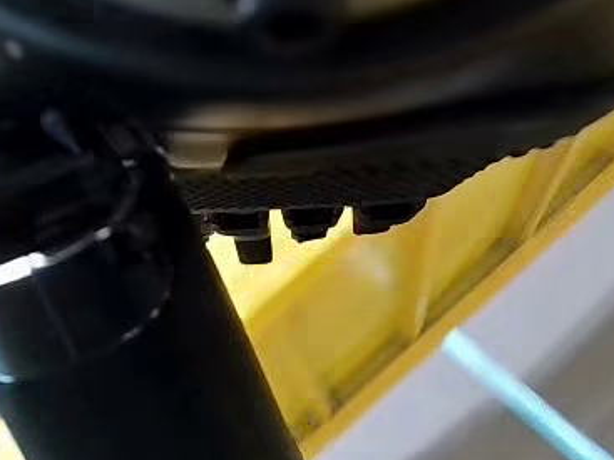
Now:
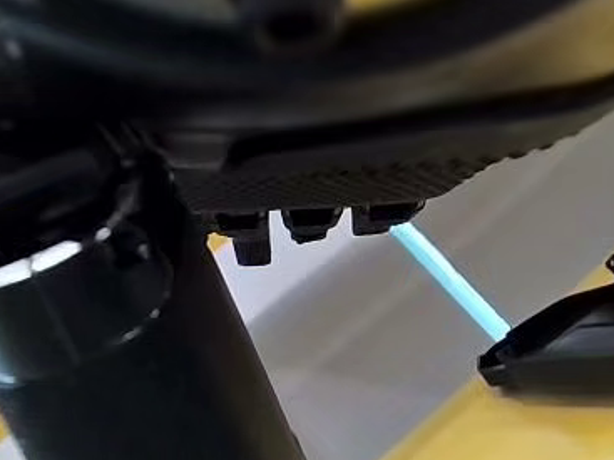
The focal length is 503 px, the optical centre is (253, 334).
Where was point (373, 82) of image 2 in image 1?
on the gripper
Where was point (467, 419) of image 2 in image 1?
out of view
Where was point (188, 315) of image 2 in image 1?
on the gripper
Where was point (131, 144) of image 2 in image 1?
on the gripper
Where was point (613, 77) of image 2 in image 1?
on the gripper
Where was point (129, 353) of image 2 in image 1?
on the gripper
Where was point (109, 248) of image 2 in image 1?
on the gripper
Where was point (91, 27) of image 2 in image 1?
on the gripper
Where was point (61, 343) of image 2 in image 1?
on the gripper
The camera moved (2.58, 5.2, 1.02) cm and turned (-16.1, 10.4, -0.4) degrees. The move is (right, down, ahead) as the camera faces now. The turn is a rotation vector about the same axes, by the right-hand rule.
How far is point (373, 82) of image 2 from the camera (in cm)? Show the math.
Match in image 1: it moves with the camera, so can't triangulate
Estimated depth ≈ 5.4 cm
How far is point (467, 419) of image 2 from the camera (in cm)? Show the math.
Match in image 1: out of view, so can't triangulate
Estimated depth ≈ 50.1 cm
